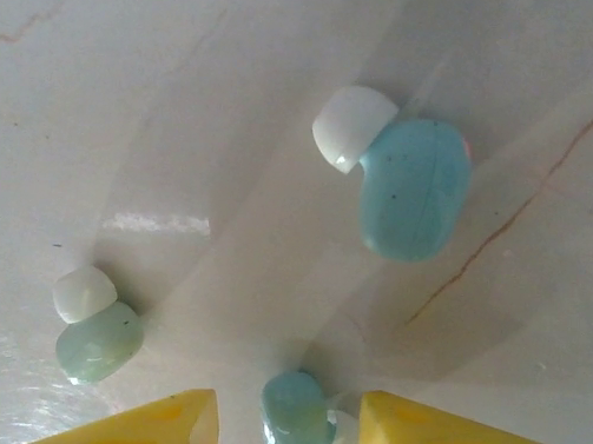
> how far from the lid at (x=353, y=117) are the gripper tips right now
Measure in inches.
2.4
